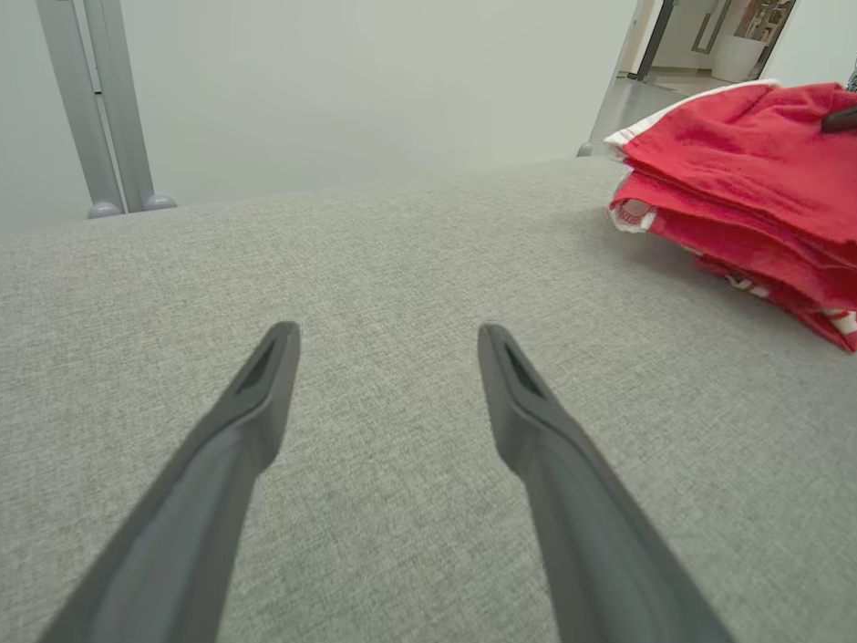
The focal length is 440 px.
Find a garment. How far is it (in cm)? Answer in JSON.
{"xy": [776, 191], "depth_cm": 23.9}
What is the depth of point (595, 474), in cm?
6.8
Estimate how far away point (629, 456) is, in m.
0.166
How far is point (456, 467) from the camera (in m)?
0.154
